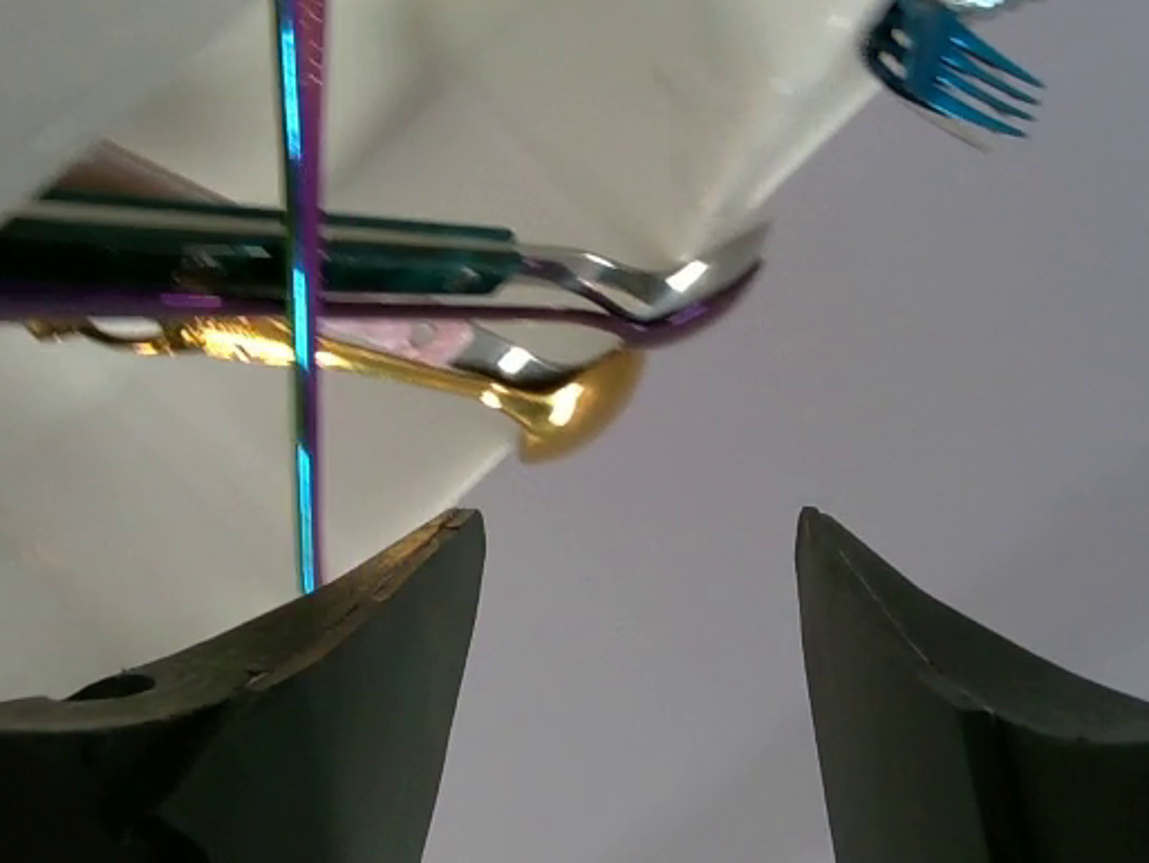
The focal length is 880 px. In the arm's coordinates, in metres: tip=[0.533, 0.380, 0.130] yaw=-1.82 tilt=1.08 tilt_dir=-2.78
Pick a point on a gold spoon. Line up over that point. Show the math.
Gold spoon: at (561, 418)
Going straight down, the gripper lands at: (384, 283)
Error right in the image ~ -0.007 m (measured parallel to the ground, though from here the point appears right of the landing spot)
Error up in the image ~ -0.062 m
Image right, in the arm's axes = (cos(yaw), sin(yaw)) = (cos(-1.82), sin(-1.82)) = (-0.247, -0.969)
Image up, in the arm's axes = (-sin(yaw), cos(yaw)) = (0.969, -0.247)
Move = error right * image right + error up * image up = -0.007 * (-0.247, -0.969) + (-0.062) * (0.969, -0.247) = (-0.058, 0.022) m
Goal = tip + move = (0.533, 0.380) + (-0.058, 0.022) = (0.475, 0.402) m
Length of the move = sqrt((-0.058)**2 + 0.022**2) = 0.062 m
Lined up before the move (within 0.02 m)? 0.062 >= 0.02, so no
